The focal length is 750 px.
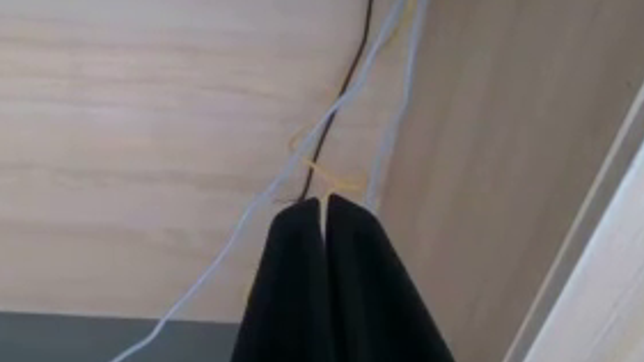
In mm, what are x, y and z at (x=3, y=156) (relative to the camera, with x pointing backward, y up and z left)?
(-1000, 30, 423)

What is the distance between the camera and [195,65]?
91.9 cm

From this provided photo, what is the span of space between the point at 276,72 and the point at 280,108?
2.12 inches

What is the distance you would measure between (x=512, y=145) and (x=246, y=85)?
43.1 centimetres

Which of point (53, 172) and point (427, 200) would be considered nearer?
point (427, 200)

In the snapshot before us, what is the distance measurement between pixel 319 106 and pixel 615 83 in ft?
1.784

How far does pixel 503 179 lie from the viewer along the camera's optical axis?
0.602m

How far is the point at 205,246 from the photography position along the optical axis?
112.2 centimetres

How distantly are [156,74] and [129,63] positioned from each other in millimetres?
35

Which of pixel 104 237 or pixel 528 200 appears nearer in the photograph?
pixel 528 200

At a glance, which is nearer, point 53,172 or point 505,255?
point 505,255

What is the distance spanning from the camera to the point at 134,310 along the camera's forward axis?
1.212 metres

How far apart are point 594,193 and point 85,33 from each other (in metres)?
0.631

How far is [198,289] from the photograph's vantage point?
1.178 meters

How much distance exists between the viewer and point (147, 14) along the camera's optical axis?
0.874 m

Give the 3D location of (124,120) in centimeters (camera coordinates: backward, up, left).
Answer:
(-96.7, 7.4, 25.0)

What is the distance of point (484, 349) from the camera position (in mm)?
608

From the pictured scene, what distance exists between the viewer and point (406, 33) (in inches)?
34.99

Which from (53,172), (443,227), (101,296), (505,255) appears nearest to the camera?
(505,255)

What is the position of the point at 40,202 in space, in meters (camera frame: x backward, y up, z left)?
(-1.056, -0.033, 0.396)

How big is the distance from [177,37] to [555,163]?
521 millimetres

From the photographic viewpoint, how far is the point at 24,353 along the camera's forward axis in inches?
45.29

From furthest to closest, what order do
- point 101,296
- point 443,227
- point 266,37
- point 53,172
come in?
point 101,296, point 53,172, point 266,37, point 443,227
